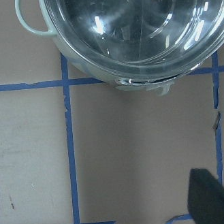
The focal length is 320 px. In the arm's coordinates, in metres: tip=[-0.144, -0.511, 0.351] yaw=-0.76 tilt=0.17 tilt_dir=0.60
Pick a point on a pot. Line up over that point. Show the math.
Pot: pixel (146, 7)
Where the gripper would land: (74, 117)
Error right in the picture ≈ 0.103 m
Error up in the picture ≈ 0.159 m
Picture right, in the arm's axes = (cos(yaw), sin(yaw)) = (cos(-0.76), sin(-0.76)) = (0.725, -0.689)
Picture up, in the arm's axes = (-sin(yaw), cos(yaw)) = (0.689, 0.725)
Move = error right × picture right + error up × picture up = 0.103 × (0.725, -0.689) + 0.159 × (0.689, 0.725) = (0.184, 0.044) m
Target = tip + move = (-0.144, -0.511) + (0.184, 0.044) = (0.040, -0.467) m
Length of the move = √(0.184² + 0.044²) = 0.189 m
Lined up already (within 0.02 m)? 0.189 ≥ 0.02, so no
